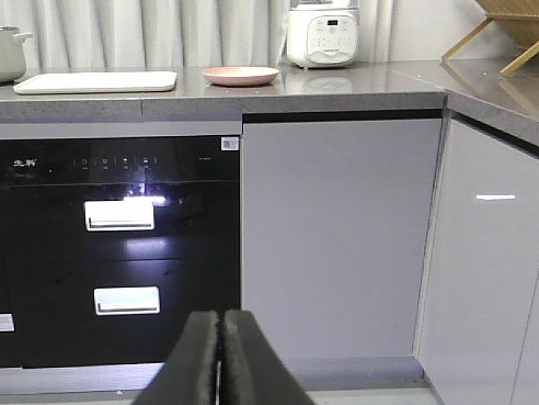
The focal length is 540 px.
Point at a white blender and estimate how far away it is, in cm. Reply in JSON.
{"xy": [323, 19], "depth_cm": 154.8}
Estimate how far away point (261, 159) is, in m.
1.261
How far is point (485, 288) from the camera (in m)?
1.078
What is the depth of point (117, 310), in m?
1.407
